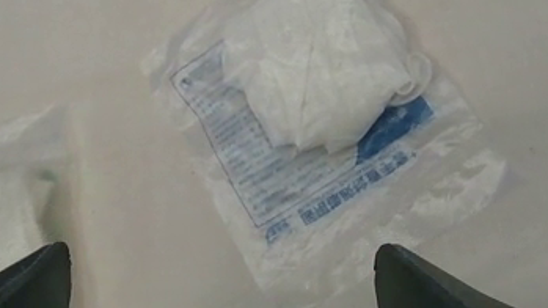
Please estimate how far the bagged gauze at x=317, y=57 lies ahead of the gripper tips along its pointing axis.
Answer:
10.7 cm.
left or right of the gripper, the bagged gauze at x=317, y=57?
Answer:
Right.
